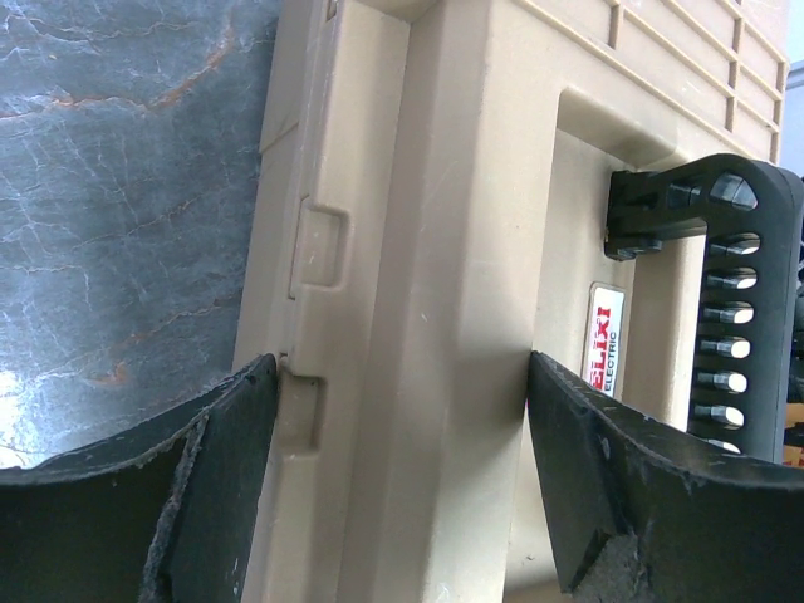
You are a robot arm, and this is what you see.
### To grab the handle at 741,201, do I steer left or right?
right

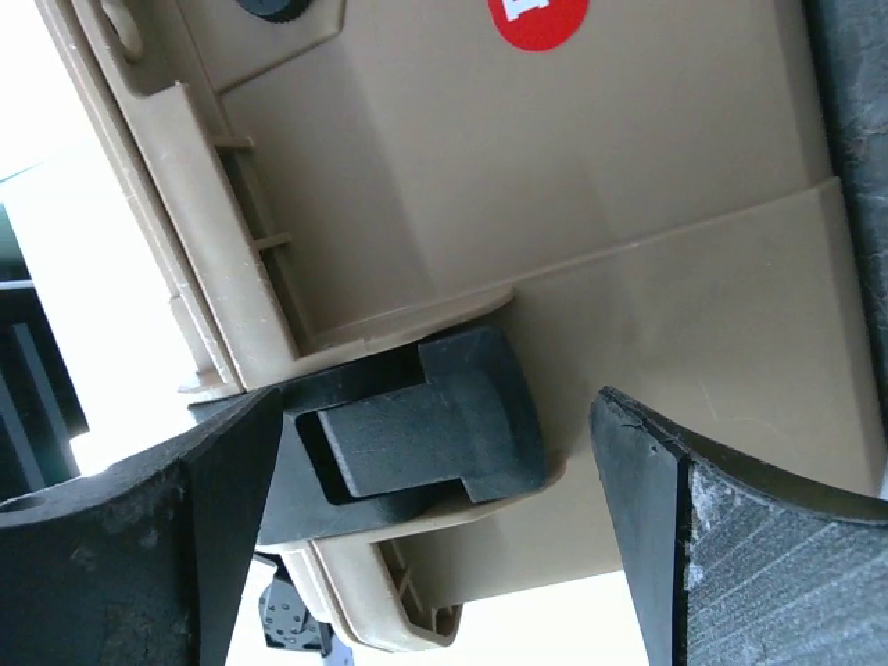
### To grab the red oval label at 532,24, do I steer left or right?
right

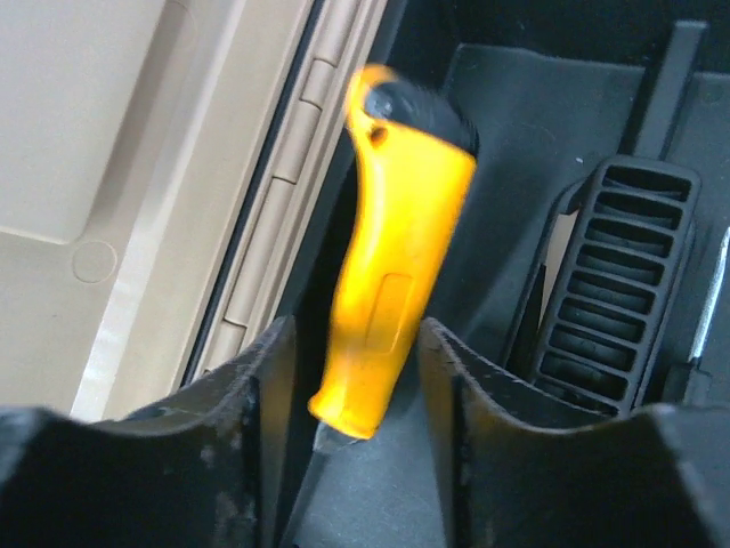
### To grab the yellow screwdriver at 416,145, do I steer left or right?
right

